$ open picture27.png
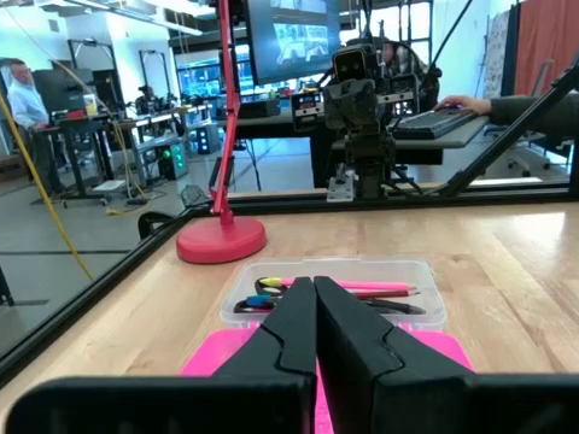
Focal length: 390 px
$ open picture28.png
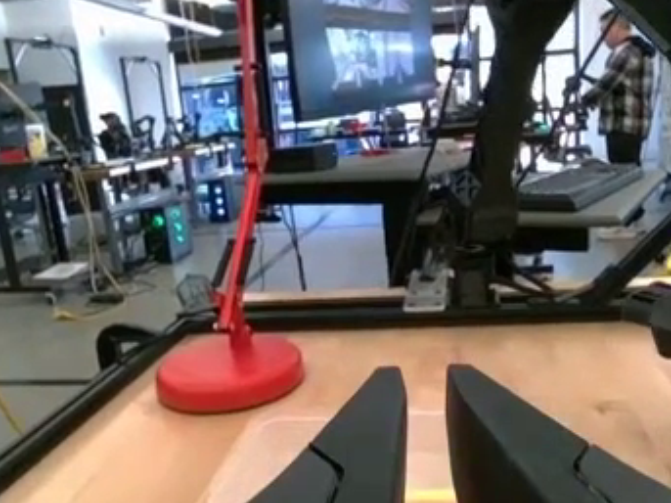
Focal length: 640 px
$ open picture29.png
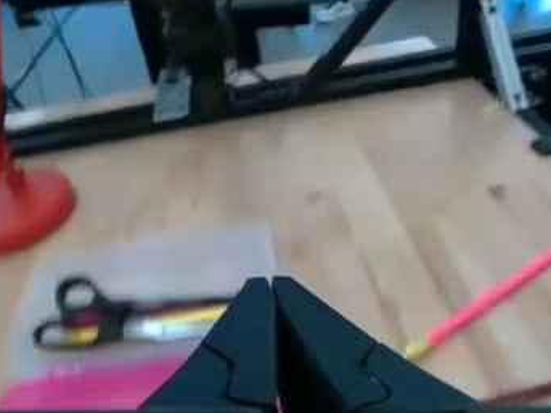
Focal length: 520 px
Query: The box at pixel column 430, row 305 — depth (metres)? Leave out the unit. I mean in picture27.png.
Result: 0.41
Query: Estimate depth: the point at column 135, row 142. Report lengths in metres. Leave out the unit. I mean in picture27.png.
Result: 4.66
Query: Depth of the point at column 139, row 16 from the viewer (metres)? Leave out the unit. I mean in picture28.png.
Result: 5.33
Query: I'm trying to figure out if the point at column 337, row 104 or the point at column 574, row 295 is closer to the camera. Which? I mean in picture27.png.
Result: point at column 574, row 295
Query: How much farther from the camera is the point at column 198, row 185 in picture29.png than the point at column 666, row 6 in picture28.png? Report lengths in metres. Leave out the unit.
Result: 0.16
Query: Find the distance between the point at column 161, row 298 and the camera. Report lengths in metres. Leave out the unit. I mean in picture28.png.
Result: 4.28
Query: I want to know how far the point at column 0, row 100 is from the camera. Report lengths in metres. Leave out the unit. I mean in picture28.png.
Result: 4.75
